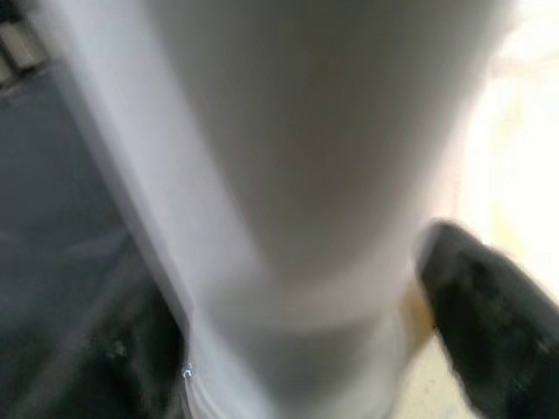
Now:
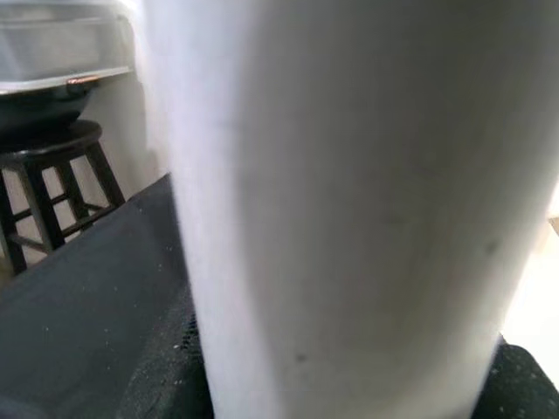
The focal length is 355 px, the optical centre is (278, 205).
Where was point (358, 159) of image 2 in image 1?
out of view
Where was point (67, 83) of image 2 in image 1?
out of view
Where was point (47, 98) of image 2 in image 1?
out of view
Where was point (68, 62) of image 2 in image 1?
out of view
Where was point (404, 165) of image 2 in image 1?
out of view
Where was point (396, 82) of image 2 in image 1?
out of view
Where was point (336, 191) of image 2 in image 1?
out of view
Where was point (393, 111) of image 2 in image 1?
out of view
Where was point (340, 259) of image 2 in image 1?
out of view
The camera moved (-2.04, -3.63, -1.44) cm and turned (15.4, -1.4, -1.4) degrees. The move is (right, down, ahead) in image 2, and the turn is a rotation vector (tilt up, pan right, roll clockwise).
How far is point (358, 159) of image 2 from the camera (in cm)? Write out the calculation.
Same point in image 1: out of view, so can't triangulate
Depth ≈ 4.5 cm
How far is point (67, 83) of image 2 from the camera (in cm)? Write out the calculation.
Same point in image 1: out of view, so can't triangulate
Depth ≈ 80.2 cm
